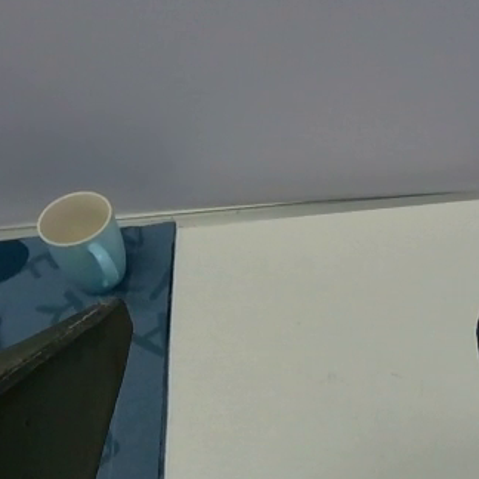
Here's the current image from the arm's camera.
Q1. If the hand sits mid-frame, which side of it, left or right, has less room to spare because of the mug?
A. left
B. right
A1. A. left

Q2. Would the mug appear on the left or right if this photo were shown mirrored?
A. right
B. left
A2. A. right

